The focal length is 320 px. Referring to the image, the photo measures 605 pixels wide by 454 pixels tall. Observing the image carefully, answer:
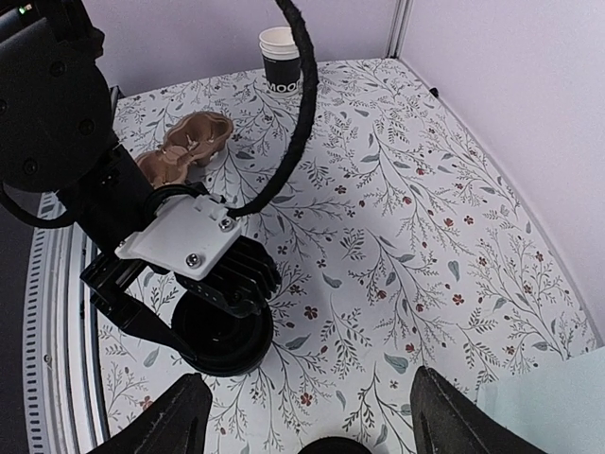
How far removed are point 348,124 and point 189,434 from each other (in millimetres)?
568

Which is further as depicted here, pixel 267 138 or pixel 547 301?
pixel 267 138

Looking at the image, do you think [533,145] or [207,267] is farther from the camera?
[533,145]

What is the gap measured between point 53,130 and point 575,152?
610 millimetres

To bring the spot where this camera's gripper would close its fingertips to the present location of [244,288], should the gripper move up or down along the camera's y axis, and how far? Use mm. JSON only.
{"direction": "up", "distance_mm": 23}

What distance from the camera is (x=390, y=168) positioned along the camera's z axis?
0.519 m

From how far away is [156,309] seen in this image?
0.367 metres

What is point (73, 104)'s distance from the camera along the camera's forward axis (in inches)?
3.71

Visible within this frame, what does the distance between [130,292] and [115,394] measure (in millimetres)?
135

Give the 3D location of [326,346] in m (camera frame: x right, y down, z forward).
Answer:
(0.026, 0.142, 0.357)

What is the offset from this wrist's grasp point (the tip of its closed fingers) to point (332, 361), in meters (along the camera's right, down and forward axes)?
(0.031, 0.105, 0.253)

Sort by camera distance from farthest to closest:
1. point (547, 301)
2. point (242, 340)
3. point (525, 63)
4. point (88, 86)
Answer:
point (525, 63)
point (547, 301)
point (242, 340)
point (88, 86)

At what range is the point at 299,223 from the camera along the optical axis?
0.449 metres

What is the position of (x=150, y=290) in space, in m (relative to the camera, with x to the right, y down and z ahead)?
(-0.199, 0.086, 0.381)

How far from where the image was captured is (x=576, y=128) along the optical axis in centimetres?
36.8

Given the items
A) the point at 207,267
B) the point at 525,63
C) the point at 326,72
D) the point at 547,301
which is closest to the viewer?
the point at 207,267

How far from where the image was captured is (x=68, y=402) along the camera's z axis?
0.286m

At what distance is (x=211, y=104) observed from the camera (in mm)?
598

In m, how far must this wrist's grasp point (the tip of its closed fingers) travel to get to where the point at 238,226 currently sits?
0.087

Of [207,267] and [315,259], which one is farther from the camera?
[315,259]

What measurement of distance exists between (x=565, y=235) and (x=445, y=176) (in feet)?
0.819

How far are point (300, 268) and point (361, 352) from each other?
0.132m

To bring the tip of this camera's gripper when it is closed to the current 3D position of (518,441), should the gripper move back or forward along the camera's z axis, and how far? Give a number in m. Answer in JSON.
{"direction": "back", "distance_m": 0.045}

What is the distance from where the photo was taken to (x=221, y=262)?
0.149 meters

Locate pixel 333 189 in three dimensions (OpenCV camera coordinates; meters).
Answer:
(0.045, -0.053, 0.486)

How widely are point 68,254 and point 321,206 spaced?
1.297ft

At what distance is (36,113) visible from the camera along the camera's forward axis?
0.281ft
